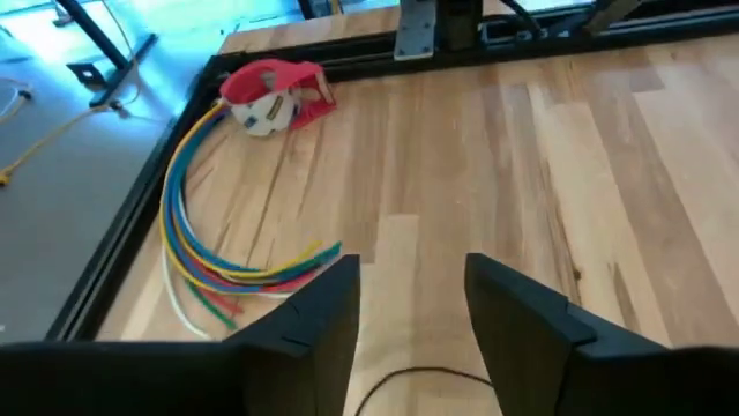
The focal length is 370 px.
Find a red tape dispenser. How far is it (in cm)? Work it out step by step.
Location: (275, 93)
Edge pixels: (232, 111), (324, 75)
Apparent size = sqrt((324 - 232)^2 + (111 - 75)^2) = 99 px
Physical size ≈ 11.9 cm
Depth = focal length * physical size / apparent size = 370 * 11.9 / 99 = 44.5 cm
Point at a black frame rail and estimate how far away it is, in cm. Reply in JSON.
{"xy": [665, 21], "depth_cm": 41.4}
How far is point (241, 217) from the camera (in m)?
0.409
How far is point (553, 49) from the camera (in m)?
0.439
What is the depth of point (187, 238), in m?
0.394
